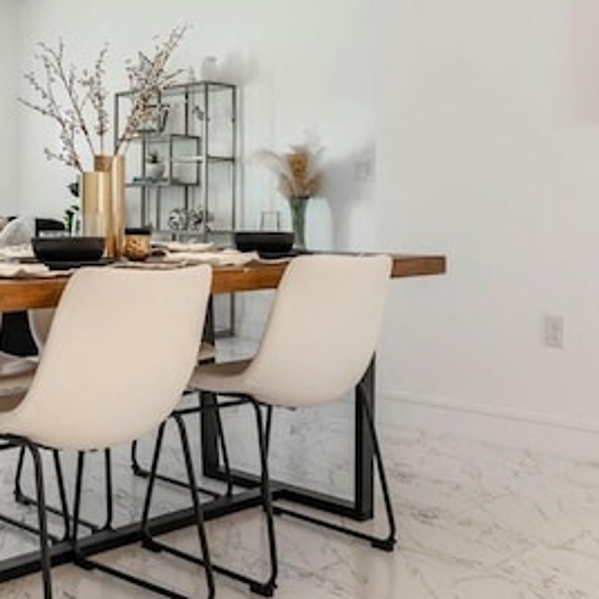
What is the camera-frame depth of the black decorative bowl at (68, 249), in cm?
208.8
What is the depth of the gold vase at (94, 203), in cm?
235.5
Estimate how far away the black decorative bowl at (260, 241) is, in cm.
261.5
